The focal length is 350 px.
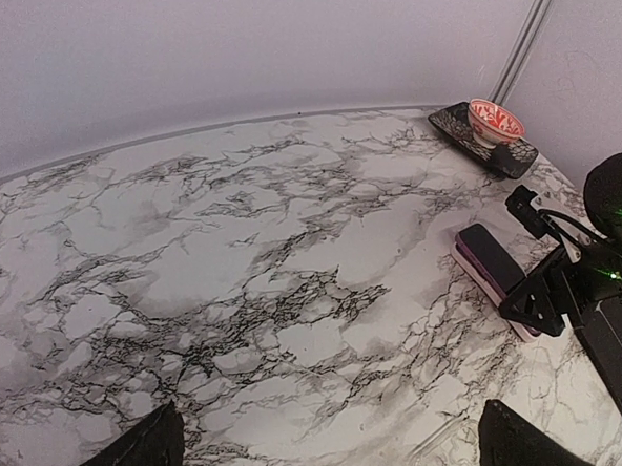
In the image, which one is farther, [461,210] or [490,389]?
[461,210]

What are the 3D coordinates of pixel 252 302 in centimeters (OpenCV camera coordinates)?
(-5.3, 6.3, 31.6)

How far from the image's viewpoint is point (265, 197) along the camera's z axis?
40.8 centimetres

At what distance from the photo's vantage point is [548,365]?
12.23 inches

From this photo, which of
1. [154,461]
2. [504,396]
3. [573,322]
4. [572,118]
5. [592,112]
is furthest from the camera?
[572,118]

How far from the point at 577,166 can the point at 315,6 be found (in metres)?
0.657

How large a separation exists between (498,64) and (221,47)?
64.2 centimetres

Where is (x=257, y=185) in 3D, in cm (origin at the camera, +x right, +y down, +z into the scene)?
(-6.4, -5.7, 42.1)

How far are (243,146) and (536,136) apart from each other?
2.289 ft

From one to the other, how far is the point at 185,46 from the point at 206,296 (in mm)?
328

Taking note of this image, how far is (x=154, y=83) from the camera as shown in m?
0.423

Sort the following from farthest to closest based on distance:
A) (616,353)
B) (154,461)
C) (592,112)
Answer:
(592,112) → (616,353) → (154,461)

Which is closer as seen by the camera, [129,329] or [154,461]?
[154,461]

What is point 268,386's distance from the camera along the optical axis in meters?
0.266

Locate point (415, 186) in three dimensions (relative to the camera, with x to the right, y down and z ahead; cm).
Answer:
(14.4, -6.5, 47.2)

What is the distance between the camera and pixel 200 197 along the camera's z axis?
39.1 centimetres

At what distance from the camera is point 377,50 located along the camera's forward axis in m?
0.549

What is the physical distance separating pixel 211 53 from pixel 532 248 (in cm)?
52.3

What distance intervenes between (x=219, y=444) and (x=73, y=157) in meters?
0.406

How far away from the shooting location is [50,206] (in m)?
0.346

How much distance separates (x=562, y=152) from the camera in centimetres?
67.0

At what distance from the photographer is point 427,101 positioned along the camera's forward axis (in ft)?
2.278
